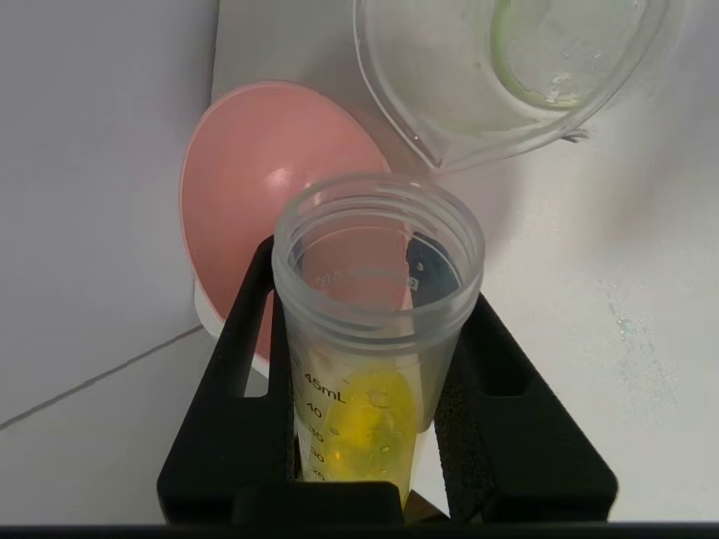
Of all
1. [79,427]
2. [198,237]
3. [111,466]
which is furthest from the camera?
[111,466]

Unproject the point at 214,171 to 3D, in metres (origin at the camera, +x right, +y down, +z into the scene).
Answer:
(-0.082, -0.056, 0.266)

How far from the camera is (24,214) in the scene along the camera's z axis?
259 mm

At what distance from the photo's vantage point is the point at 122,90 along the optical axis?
0.277m

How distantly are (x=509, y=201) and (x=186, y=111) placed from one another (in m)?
0.221

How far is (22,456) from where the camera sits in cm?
33.0

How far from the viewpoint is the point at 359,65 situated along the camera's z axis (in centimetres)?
27.3

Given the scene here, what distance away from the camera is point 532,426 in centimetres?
7.4

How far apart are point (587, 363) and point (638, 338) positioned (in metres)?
0.027

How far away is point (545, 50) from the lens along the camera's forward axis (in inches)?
8.51

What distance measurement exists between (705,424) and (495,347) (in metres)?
0.205

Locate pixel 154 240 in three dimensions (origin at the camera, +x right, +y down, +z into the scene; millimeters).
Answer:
(-155, -22, 352)

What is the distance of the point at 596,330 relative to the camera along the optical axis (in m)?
0.250

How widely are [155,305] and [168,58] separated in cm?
19.2

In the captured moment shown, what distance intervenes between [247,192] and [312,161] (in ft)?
0.149

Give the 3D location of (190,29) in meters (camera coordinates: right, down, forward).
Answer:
(-0.108, -0.154, 0.298)

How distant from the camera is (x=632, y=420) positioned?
254mm

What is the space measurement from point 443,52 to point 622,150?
95 millimetres

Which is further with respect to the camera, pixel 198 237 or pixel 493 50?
pixel 198 237

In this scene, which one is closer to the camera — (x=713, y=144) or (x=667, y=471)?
(x=713, y=144)

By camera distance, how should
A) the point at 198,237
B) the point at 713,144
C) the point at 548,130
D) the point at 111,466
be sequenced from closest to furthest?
the point at 713,144
the point at 548,130
the point at 198,237
the point at 111,466

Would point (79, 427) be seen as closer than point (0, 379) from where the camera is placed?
No

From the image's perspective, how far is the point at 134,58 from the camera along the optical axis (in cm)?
27.4
